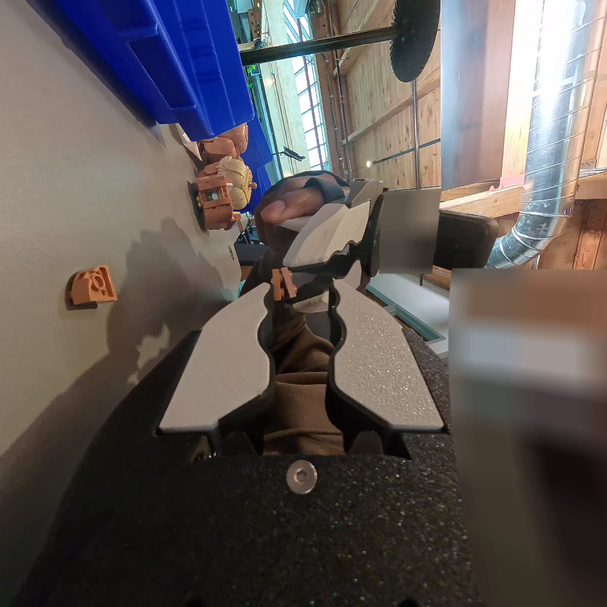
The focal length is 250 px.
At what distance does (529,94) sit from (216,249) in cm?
251.9

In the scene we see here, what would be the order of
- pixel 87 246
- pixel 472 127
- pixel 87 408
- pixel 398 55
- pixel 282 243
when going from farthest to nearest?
pixel 472 127 > pixel 398 55 > pixel 282 243 > pixel 87 246 > pixel 87 408

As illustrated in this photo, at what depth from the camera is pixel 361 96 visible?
4.97m

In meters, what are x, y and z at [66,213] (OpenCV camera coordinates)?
(-0.101, -0.039, 0.109)

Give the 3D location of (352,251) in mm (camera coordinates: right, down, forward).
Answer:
(42, -45, 218)

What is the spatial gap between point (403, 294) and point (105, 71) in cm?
389.1

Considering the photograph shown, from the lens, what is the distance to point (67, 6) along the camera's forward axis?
0.465ft

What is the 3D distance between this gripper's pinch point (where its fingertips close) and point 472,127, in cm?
256.4

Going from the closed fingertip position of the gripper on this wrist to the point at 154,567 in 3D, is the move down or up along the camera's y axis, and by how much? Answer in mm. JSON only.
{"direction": "down", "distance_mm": 50}

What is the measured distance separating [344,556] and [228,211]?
0.35 metres

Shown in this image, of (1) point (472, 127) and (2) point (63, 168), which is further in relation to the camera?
(1) point (472, 127)

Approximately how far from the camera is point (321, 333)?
911 millimetres

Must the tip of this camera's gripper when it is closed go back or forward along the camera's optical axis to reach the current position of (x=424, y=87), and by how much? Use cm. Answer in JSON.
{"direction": "forward", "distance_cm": 293.6}

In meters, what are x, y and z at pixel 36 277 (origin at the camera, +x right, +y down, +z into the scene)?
(-0.092, -0.009, 0.087)

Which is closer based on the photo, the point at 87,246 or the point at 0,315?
the point at 0,315

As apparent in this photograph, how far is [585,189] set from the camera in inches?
67.13

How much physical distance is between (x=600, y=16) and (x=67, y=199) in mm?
2339

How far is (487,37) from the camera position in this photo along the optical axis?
1.74 meters

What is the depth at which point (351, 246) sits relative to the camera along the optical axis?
21.7 cm

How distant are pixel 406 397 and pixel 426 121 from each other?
459.0 centimetres

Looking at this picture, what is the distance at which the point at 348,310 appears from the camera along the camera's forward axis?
10.3 centimetres

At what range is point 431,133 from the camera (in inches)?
137.46

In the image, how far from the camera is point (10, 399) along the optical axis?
0.07 metres

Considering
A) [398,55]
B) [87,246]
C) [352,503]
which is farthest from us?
[398,55]

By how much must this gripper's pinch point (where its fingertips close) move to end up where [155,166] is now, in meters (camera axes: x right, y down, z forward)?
(-0.133, -0.114, 0.086)
